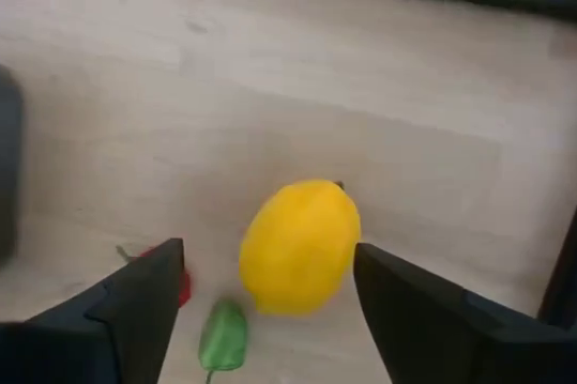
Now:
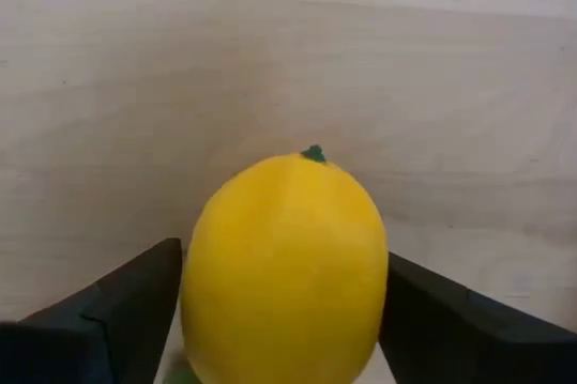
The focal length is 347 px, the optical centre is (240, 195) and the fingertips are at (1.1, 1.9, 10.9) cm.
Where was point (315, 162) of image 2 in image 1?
[339, 187]
